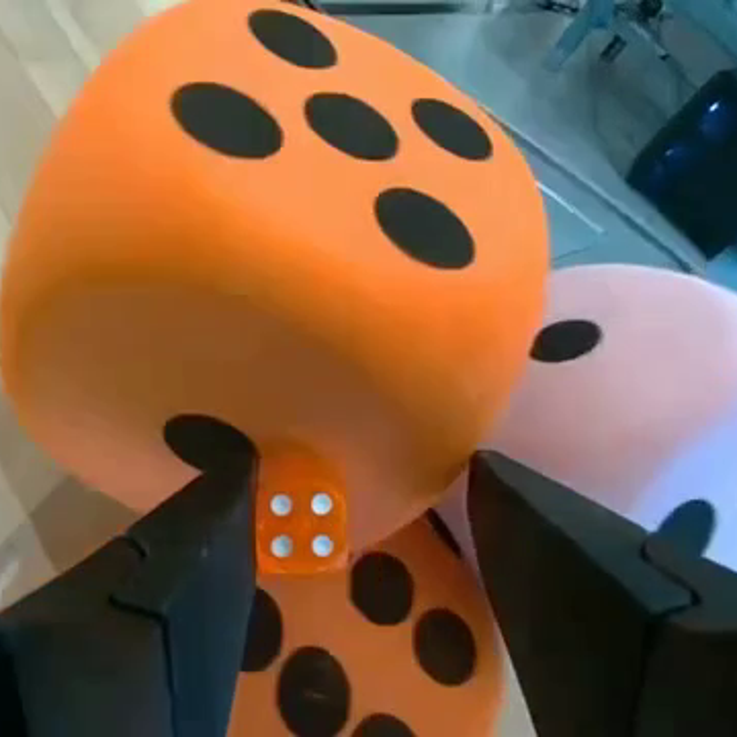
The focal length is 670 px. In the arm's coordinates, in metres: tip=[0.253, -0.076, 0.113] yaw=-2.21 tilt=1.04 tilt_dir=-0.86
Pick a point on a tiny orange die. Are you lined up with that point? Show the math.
Tiny orange die: pixel (304, 521)
Going straight down, the gripper lands at: (374, 475)
Gap right in the image ≈ -0.011 m
Gap up in the image ≈ -0.008 m
Image right, in the arm's axes = (cos(yaw), sin(yaw)) = (cos(-2.21), sin(-2.21)) = (-0.597, -0.803)
Image up, in the arm's axes = (-sin(yaw), cos(yaw)) = (0.803, -0.597)
Move = gap right * image right + gap up * image up = -0.011 * (-0.597, -0.803) + (-0.008) * (0.803, -0.597) = (0.000, 0.014) m
New position = tip + move = (0.253, -0.076) + (0.000, 0.014) = (0.253, -0.062) m
Distance to move = sqrt(0.000^2 + 0.014^2) = 0.014 m
Lined up (within 0.02 m)? 0.014 < 0.02, so yes
